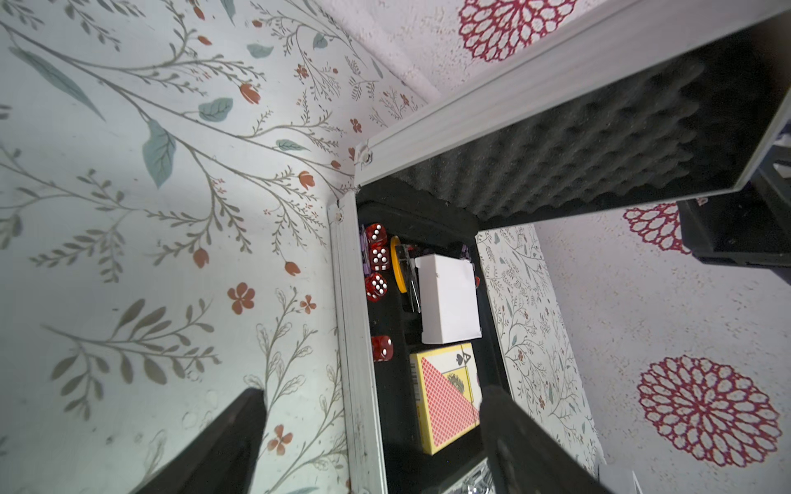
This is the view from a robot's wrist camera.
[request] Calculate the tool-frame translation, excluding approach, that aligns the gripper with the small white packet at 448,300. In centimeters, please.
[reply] The in-plane displacement from the gripper axis to the small white packet at 448,300 amounts to 6.0 cm right and 6.4 cm down.
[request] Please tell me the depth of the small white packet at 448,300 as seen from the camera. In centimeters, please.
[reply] It's about 24.6 cm away.
